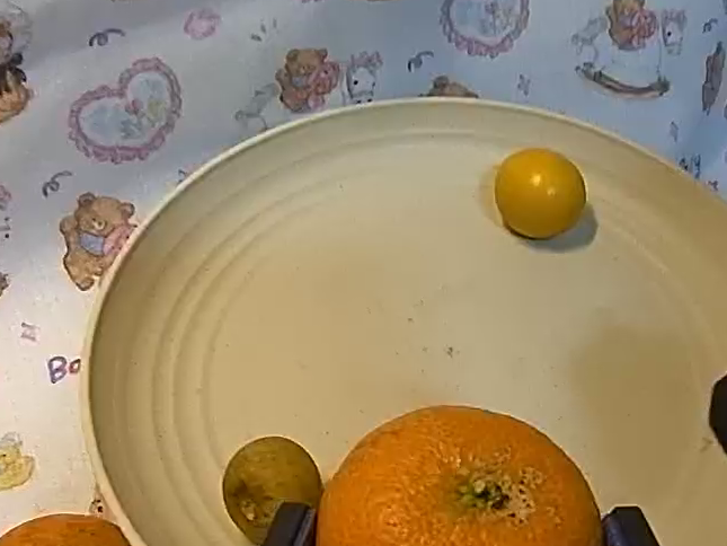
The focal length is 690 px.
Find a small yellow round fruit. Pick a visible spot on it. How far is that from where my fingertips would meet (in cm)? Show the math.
Where the fingertips would meet: pixel (451, 522), depth ≈ 13.1 cm
Small yellow round fruit: pixel (540, 193), depth ≈ 21.2 cm
Ahead = object depth - fingertip depth = 21.2 - 13.1 = 8.1 cm
Right of the fingertips ≈ 2.8 cm
Down from the fingertips ≈ -8.1 cm
Straight-line distance = sqrt(ahead^2 + right^2 + down^2) = sqrt(8.1^2 + 2.8^2 + (-8.1)^2) = 11.8 cm
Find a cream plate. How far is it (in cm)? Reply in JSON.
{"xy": [344, 311], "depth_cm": 20.0}
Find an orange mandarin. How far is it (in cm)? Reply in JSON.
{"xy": [458, 540], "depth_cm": 10.0}
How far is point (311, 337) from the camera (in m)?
0.193
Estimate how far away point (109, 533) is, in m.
0.126
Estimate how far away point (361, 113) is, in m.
0.229
